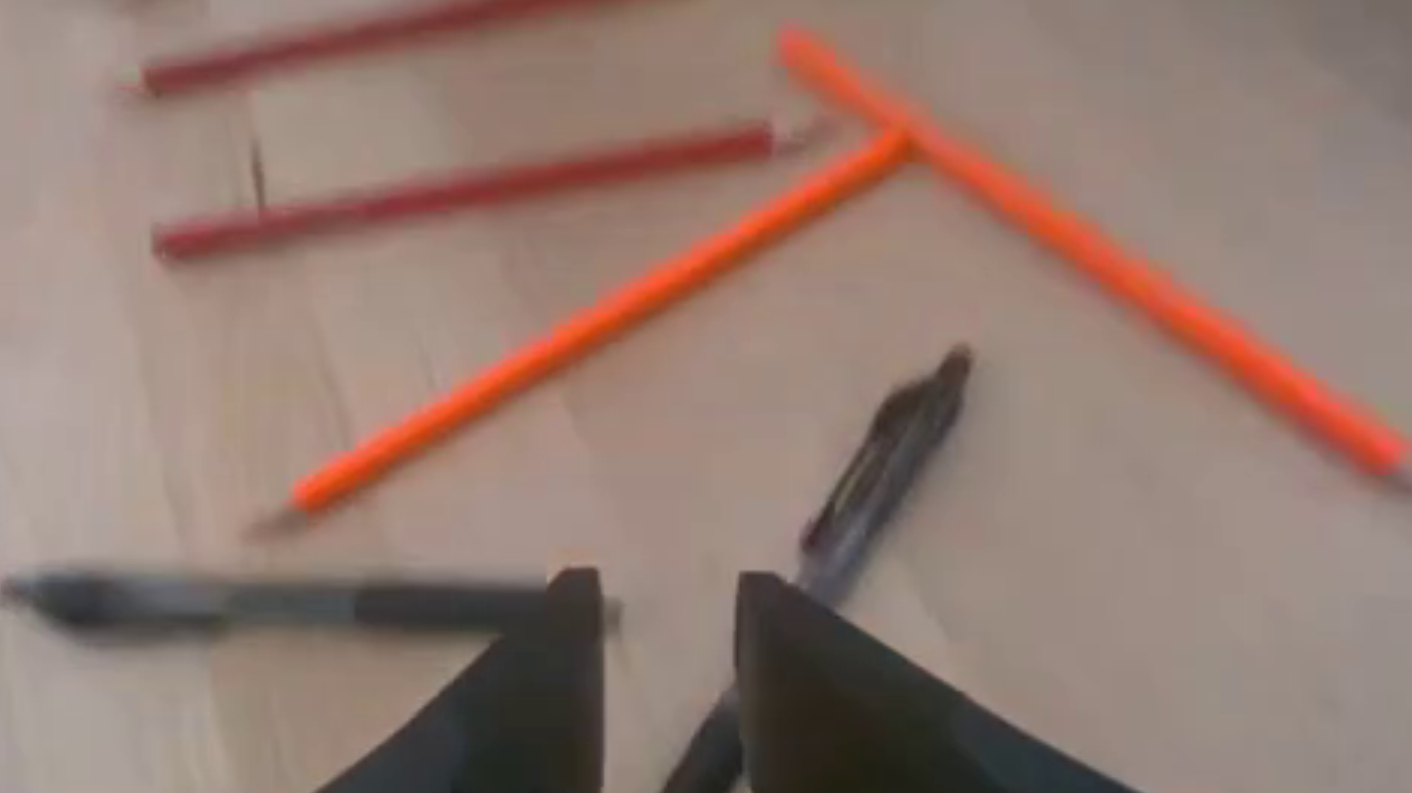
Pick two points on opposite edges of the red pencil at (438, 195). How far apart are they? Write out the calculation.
Real size ≈ 17.2 cm
Endpoints: (154, 245), (820, 128)
Size in the image = √((820 − 154)² + (245 − 128)²) = 676 px
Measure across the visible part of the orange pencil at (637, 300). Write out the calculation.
Real size ≈ 17.5 cm
Endpoints: (250, 531), (906, 142)
Size in the image = √((906 − 250)² + (531 − 142)²) = 763 px
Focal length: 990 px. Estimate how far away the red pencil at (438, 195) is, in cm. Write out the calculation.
Depth = focal length × real size / size in the image = 990 × 17.2 / 676 = 25.2 cm
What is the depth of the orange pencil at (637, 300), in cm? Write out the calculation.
Depth = focal length × real size / size in the image = 990 × 17.5 / 763 = 22.7 cm
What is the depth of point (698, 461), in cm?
20.9
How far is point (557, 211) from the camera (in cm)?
24.0
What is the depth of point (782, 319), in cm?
21.8
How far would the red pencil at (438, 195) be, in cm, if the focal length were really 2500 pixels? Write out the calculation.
Depth = focal length × real size / size in the image = 2500 × 17.2 / 676 = 63.6 cm
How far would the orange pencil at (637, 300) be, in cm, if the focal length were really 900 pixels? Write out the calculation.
Depth = focal length × real size / size in the image = 900 × 17.5 / 763 = 20.6 cm
